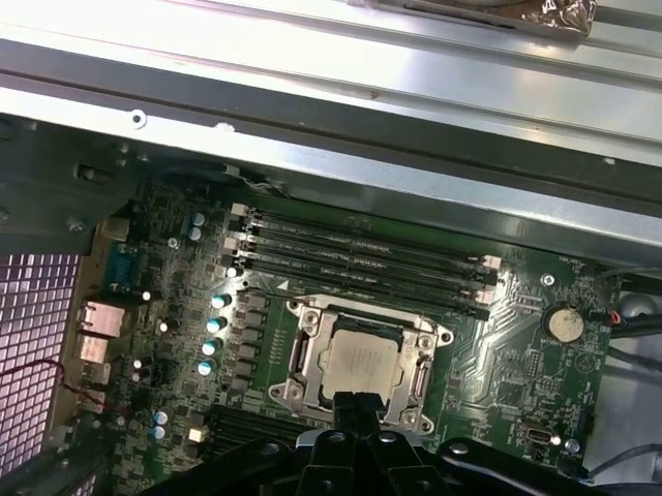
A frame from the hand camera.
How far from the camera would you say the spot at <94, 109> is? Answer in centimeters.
10.6
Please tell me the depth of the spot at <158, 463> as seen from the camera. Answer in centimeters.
26.0
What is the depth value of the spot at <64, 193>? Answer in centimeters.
16.9
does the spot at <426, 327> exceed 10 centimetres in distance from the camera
Yep
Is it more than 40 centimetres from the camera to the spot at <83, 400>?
Nope
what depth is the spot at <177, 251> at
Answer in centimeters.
26.0
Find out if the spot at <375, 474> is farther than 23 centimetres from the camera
Nope
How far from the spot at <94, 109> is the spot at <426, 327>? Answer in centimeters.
20.5
